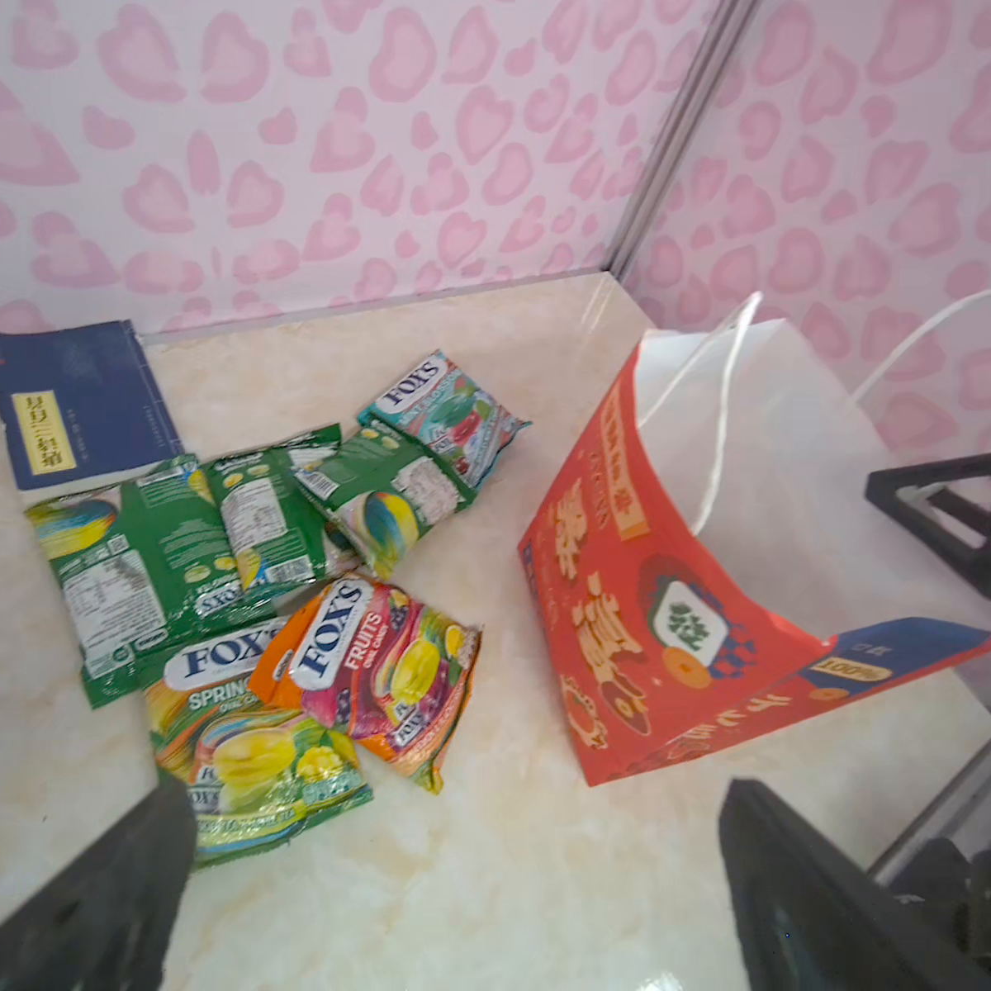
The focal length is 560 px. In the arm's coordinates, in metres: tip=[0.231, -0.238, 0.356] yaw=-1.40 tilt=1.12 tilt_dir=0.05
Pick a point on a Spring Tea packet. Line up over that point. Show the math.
Spring Tea packet: pixel (269, 772)
Where the gripper would land: (329, 907)
Offset right in the image ≈ -0.049 m
Offset up in the image ≈ 0.069 m
Image right, in the arm's axes = (cos(yaw), sin(yaw)) = (cos(-1.40), sin(-1.40)) = (0.170, -0.985)
Image up, in the arm's axes = (-sin(yaw), cos(yaw)) = (0.985, 0.170)
Move = offset right · image right + offset up · image up = -0.049 · (0.170, -0.985) + 0.069 · (0.985, 0.170) = (0.060, 0.060) m
New position = tip + move = (0.231, -0.238) + (0.060, 0.060) = (0.291, -0.178) m
Distance to move = √(0.060² + 0.060²) = 0.085 m
Lined up before the move (within 0.02 m)? 0.085 ≥ 0.02, so no
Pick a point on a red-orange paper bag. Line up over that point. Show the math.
Red-orange paper bag: pixel (687, 672)
Where the gripper would land: (329, 907)
Offset right in the image ≈ 0.168 m
Offset up in the image ≈ 0.089 m
Image right, in the arm's axes = (cos(yaw), sin(yaw)) = (cos(-1.40), sin(-1.40)) = (0.170, -0.985)
Image up, in the arm's axes = (-sin(yaw), cos(yaw)) = (0.985, 0.170)
Move = offset right · image right + offset up · image up = 0.168 · (0.170, -0.985) + 0.089 · (0.985, 0.170) = (0.116, -0.150) m
New position = tip + move = (0.231, -0.238) + (0.116, -0.150) = (0.347, -0.388) m
Distance to move = √(0.116² + (-0.150)²) = 0.190 m
Lined up before the move (within 0.02 m)? 0.190 ≥ 0.02, so no
